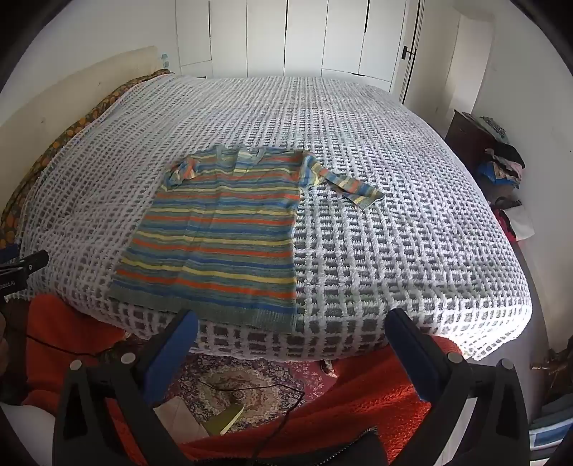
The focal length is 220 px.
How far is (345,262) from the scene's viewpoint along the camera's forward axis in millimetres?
393

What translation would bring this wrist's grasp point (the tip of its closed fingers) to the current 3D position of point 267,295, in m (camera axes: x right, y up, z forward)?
(-0.035, -0.044, 0.217)

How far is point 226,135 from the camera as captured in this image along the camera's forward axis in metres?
0.716

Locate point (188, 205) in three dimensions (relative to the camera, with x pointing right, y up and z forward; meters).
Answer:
(-0.243, 0.096, 0.489)

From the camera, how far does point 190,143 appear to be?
0.690 m

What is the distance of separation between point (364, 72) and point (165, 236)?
2442 millimetres

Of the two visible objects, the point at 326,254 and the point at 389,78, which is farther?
the point at 389,78

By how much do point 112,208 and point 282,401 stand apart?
85.4 cm

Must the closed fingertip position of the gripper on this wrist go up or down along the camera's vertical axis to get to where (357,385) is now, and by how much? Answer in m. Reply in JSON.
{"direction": "down", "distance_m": 0.153}

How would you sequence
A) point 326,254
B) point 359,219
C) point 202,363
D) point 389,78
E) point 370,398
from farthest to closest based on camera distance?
point 389,78 → point 202,363 → point 359,219 → point 326,254 → point 370,398

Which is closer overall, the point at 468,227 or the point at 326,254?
the point at 326,254

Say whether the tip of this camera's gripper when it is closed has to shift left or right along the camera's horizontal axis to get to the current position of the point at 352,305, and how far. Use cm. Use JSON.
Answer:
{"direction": "right", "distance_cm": 10.2}

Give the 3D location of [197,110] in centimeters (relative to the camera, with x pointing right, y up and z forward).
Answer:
(-45.8, 67.9, 88.8)

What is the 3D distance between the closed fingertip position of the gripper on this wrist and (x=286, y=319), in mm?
206

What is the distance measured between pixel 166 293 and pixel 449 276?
1.840 ft

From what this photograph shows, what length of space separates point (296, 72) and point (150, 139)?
183.5cm

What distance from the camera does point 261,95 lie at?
103.4 cm

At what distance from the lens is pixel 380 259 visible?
0.398 meters

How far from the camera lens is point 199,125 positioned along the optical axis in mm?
777

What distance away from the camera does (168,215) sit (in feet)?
1.535

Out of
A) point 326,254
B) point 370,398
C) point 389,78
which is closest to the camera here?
point 370,398

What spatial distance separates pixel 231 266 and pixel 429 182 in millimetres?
620

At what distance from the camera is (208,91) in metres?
1.084

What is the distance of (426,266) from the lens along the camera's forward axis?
15.38 inches

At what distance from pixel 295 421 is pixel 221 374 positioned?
24.18 inches

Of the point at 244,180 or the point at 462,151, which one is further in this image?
the point at 462,151

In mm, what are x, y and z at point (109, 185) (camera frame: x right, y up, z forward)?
(-617, 206, 551)
